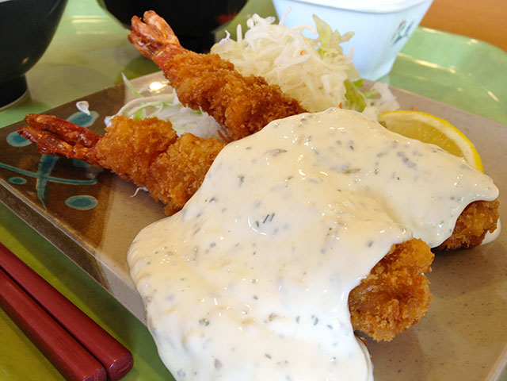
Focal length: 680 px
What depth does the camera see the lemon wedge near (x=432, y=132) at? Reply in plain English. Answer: Along the camera's viewing axis, the lemon wedge near (x=432, y=132) is 27.4 centimetres out.
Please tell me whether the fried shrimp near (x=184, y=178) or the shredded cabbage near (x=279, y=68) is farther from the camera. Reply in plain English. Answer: From the camera's viewpoint, the farther of the fried shrimp near (x=184, y=178) and the shredded cabbage near (x=279, y=68) is the shredded cabbage.
